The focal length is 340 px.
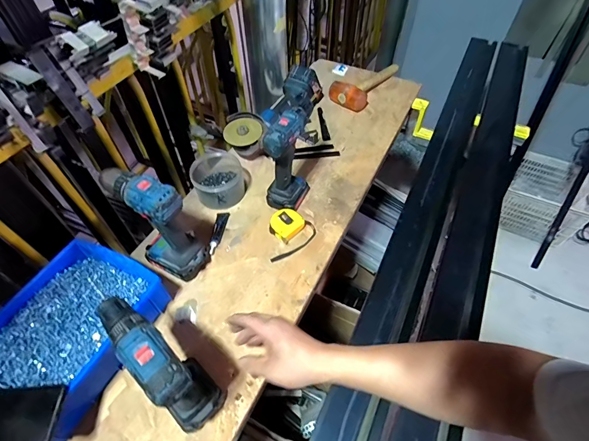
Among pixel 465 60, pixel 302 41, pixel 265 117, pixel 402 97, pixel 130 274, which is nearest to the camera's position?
pixel 130 274

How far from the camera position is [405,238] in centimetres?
73.0

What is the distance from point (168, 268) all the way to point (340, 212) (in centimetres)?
38.2

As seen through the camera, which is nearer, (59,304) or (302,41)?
(59,304)

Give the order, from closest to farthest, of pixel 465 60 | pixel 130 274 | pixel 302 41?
1. pixel 130 274
2. pixel 465 60
3. pixel 302 41

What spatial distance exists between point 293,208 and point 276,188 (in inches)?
2.31

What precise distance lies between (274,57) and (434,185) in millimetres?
603

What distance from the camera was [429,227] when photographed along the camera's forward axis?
29.88 inches

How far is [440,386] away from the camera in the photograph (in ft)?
1.238

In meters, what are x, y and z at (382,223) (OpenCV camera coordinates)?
(0.327, 0.011, 1.261)

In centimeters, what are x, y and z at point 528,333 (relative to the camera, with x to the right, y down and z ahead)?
(103.6, 50.1, 150.0)

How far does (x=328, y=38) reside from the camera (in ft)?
6.766

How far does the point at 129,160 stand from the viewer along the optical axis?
1.872m

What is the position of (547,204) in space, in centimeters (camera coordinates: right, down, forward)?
(122.2, -7.5, 163.6)

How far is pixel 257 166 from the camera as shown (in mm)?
868

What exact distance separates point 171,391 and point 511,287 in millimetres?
1737

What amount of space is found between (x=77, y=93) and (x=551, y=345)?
190.3 centimetres

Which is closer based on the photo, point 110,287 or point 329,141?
point 110,287

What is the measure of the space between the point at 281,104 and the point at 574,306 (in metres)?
1.650

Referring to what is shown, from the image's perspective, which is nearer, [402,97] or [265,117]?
[265,117]

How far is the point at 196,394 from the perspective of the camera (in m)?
0.483

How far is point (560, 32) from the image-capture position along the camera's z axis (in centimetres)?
138.0

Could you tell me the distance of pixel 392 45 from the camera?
2506 mm
